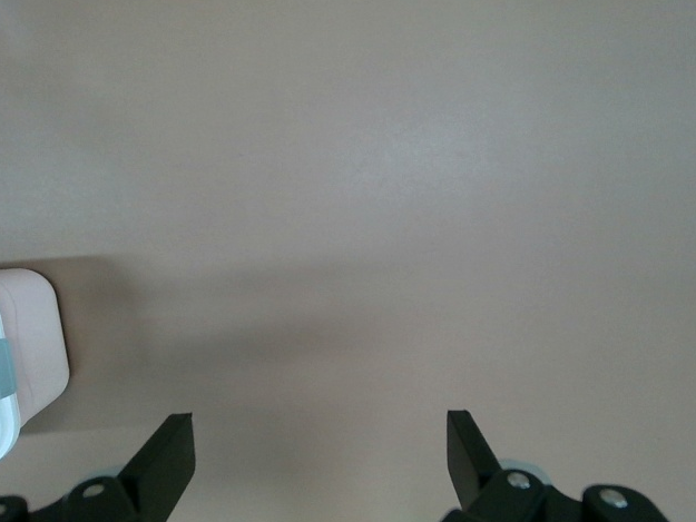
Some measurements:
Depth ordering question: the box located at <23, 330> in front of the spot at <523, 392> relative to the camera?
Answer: Yes
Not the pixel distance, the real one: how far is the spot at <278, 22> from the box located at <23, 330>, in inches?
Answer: About 19.5 inches
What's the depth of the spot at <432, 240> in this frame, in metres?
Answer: About 0.585 metres
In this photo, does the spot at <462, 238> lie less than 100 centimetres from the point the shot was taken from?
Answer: Yes
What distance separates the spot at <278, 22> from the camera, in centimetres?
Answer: About 55.3 centimetres
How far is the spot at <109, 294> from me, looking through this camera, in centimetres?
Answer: About 60.7 centimetres
